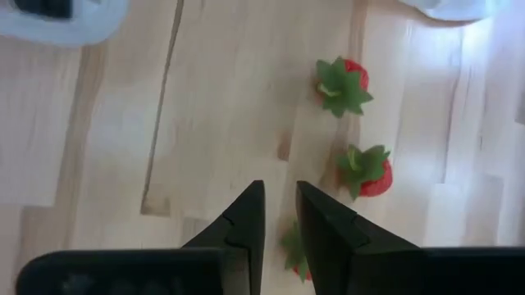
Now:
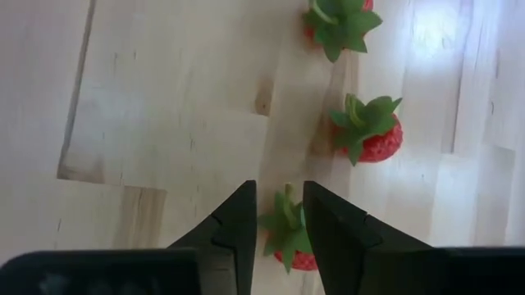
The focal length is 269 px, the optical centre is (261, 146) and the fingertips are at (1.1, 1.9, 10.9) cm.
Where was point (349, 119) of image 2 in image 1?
[349, 164]
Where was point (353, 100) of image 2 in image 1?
[353, 150]
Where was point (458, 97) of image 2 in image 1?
[449, 133]
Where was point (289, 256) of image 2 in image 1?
[304, 270]
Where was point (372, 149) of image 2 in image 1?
[368, 188]
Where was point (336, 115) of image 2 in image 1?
[340, 159]
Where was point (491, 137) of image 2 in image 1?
[480, 166]
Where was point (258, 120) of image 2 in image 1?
[280, 164]
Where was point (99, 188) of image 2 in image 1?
[167, 220]
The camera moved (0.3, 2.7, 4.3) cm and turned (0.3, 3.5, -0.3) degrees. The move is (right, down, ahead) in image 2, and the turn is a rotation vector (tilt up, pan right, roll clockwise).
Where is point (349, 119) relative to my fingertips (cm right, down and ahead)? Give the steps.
Same point in image 1: (349, 164)
Lens distortion: small
With the camera's turn undone = (349, 164) rotated by (-0.3, -3.5, 0.3) degrees = (331, 165)
Disparity in y = 165 − 119 = 46 px
Pixels from centre = 165 − 146 = 19 px
Depth = (focal length × move down − pixels from centre × move ahead) / disparity = (269 × 2.7 − 19 × 4.3) / 46 = (726.3 − 81.7) / 46 = 644.6 / 46 = 14.0 cm
Right of the camera = (x − centre x) × depth / focal length = (349 − 261) × 14.0 / 269 = 4.6 cm
Down from the camera = (y − centre y) × depth / focal length = (119 − 146) × 14.0 / 269 = -1.4 cm
From the fingertips = (right, down, depth) − fingertips = (4.6, -1.4, 14.0) − (1.1, 1.9, 10.9) = (3.5, -3.3, 3.1) cm
If I closed now, would that point be between the fingertips? no
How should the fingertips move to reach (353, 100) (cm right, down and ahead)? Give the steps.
Same point in image 1: (353, 150)
Lens distortion: small
With the camera's turn undone = (353, 150) rotated by (-0.3, -3.5, 0.3) degrees = (335, 152)
Disparity in y = 152 − 100 = 52 px
Pixels from centre = 152 − 146 = 6 px
Depth = (focal length × move down − pixels from centre × move ahead) / disparity = (269 × 2.7 − 6 × 4.3) / 52 = (726.3 − 25.8) / 52 = 700.5 / 52 = 13.5 cm
Right of the camera = (x − centre x) × depth / focal length = (353 − 261) × 13.5 / 269 = 4.6 cm
Down from the camera = (y − centre y) × depth / focal length = (100 − 146) × 13.5 / 269 = -2.3 cm
From the fingertips = (right, down, depth) − fingertips = (4.6, -2.3, 13.5) − (1.1, 1.9, 10.9) = (3.5, -4.2, 2.6) cm
If I closed now, would that point be between the fingertips? no
